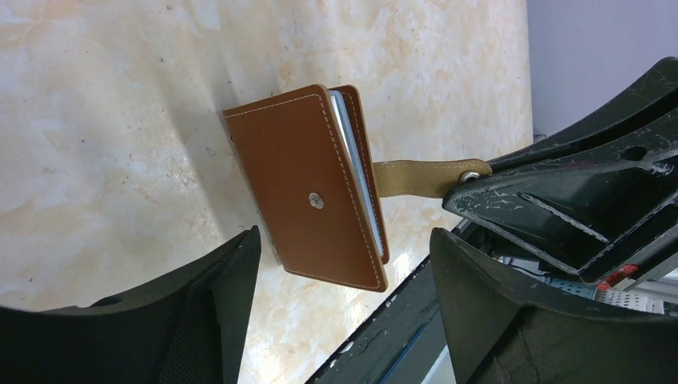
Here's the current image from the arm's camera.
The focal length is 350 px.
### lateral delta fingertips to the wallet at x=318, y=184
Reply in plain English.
The horizontal offset in the image from the tool tip to the wallet is 0.012 m to the left.

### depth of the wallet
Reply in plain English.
In camera coordinates, the wallet has a depth of 0.164 m.

